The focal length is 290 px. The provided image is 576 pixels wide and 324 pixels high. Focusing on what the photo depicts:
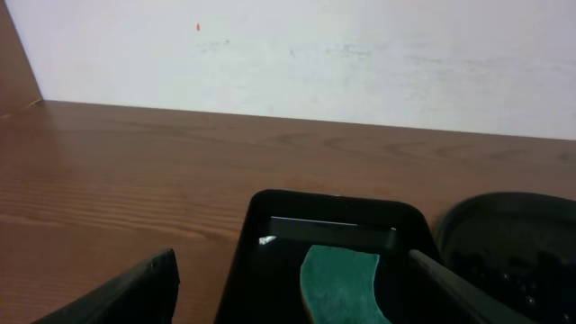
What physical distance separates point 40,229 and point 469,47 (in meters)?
0.686

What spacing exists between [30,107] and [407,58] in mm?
742

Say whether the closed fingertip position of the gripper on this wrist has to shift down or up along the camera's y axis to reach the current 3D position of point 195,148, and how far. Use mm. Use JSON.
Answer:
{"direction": "up", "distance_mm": 56}

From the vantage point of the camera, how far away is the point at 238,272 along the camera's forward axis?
0.857 ft

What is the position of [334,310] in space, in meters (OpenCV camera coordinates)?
(0.035, 0.114, 0.226)

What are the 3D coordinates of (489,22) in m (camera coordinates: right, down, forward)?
(0.344, -0.241, 0.497)

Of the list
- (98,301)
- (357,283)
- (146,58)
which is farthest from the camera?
(146,58)

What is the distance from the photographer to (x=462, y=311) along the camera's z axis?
65mm

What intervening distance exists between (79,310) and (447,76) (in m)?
0.624

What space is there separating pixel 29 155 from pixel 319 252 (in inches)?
18.13

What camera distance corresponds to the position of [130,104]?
617mm

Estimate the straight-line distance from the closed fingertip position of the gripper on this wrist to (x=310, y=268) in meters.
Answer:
0.174

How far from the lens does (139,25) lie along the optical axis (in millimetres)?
538

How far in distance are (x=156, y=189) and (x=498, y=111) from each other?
2.098ft

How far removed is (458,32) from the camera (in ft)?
1.660

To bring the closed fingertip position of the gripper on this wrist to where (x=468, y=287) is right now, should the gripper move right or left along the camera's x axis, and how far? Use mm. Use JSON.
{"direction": "right", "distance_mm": 43}

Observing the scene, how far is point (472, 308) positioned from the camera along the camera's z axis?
0.062 m

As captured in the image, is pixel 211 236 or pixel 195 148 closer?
pixel 211 236

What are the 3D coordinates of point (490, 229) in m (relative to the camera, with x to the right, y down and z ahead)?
(0.243, 0.081, 0.349)

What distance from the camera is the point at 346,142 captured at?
531 millimetres

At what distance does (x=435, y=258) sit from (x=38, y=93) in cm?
78.9

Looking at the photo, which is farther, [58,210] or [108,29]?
[108,29]

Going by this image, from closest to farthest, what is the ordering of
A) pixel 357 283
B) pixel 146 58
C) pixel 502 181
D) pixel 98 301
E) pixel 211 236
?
1. pixel 98 301
2. pixel 357 283
3. pixel 211 236
4. pixel 502 181
5. pixel 146 58

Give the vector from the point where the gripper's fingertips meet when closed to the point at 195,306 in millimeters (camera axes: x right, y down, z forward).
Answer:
(-80, 90, 155)

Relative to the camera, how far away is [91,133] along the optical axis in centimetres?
50.6

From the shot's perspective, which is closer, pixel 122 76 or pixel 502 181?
pixel 502 181

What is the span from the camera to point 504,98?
0.565 metres
